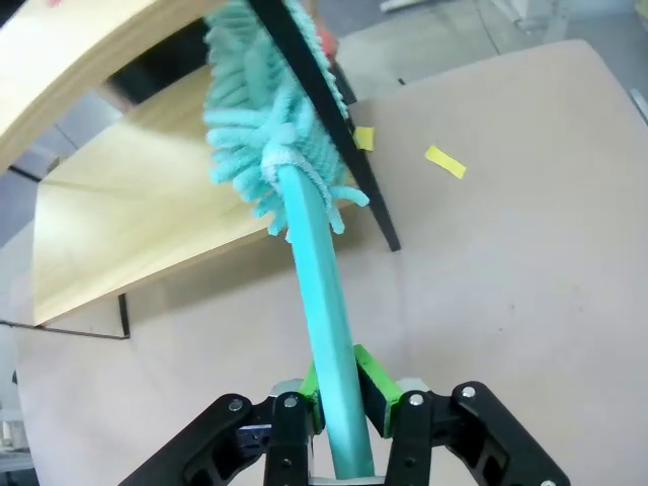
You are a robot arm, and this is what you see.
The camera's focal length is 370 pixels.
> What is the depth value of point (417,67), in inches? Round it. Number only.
55
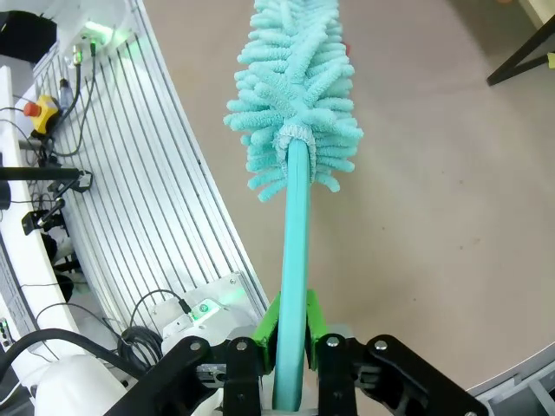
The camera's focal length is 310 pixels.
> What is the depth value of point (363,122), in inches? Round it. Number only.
14
